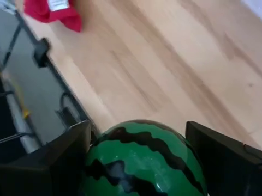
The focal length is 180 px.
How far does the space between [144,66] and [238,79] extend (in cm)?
11.1

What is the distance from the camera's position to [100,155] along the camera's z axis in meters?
0.075

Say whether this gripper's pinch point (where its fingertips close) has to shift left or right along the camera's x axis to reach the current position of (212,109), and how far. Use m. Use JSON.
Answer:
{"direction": "right", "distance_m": 0.090}

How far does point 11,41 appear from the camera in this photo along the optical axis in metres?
1.828

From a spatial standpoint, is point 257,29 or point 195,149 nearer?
point 195,149

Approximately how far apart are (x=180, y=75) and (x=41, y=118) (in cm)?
189.2

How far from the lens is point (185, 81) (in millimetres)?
219

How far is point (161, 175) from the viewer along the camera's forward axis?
2.59 inches

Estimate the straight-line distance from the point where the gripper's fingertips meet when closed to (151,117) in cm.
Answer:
14.4

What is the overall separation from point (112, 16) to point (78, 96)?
0.149 metres

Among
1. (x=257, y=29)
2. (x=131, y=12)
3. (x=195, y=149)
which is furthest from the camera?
(x=131, y=12)

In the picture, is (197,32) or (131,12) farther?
(131,12)

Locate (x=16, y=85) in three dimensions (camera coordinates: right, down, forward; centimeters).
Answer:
(-131.1, -14.1, 193.3)

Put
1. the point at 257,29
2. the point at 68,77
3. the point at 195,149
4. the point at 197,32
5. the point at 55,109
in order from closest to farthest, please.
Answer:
1. the point at 195,149
2. the point at 257,29
3. the point at 197,32
4. the point at 68,77
5. the point at 55,109

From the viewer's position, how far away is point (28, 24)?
1.150 ft

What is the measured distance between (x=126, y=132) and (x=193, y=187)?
3.4 centimetres

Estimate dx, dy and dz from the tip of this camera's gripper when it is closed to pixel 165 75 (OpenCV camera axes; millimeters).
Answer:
(40, -48, 121)

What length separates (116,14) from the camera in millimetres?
249

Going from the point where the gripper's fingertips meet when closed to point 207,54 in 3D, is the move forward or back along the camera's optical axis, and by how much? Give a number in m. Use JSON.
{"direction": "forward", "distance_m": 0.093}

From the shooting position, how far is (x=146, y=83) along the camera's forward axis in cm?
24.5

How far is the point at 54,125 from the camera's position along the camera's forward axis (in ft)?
5.593

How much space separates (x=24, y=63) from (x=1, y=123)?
2.453ft

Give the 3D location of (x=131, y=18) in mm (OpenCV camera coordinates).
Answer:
(0, -108, 239)

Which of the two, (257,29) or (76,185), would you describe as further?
(257,29)

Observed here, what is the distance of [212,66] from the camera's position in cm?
20.2

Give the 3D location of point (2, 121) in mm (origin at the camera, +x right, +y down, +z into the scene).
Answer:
(-1464, 265, 1913)

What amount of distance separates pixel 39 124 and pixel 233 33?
201.0cm
